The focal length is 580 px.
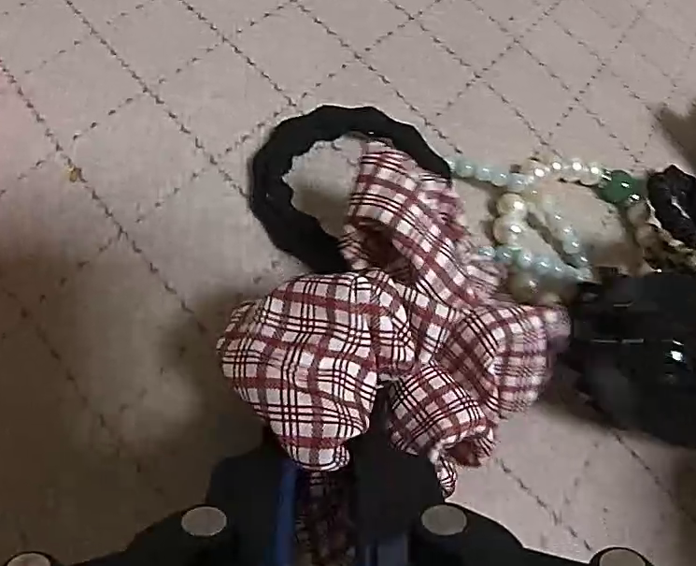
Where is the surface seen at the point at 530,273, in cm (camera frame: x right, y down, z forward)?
(5.5, -0.3, 16.8)

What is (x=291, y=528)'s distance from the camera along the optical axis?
8.3 centimetres

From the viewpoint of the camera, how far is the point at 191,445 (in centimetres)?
12.7

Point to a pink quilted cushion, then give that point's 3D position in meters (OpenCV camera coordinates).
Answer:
(162, 28), at (-0.064, -0.087, 0.177)

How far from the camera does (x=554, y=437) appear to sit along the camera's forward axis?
0.15 m

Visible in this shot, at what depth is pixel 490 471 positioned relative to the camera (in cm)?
14.2

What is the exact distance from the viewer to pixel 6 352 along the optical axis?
12.4cm

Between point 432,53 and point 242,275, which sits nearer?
point 242,275

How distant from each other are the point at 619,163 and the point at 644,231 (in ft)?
0.10

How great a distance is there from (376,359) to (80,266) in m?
0.08

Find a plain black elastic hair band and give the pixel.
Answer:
(278, 159)

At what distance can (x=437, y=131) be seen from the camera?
18.5 centimetres

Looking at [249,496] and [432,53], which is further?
[432,53]

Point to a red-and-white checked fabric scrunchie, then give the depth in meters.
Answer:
[386, 327], 0.112 meters

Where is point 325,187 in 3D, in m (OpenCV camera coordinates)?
(-0.006, -0.028, 0.165)

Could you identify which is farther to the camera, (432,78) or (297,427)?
(432,78)

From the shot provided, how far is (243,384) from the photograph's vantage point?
103 mm

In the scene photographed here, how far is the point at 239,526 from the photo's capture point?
81mm

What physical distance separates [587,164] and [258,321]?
0.463 feet

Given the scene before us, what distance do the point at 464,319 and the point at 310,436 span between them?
0.04 metres
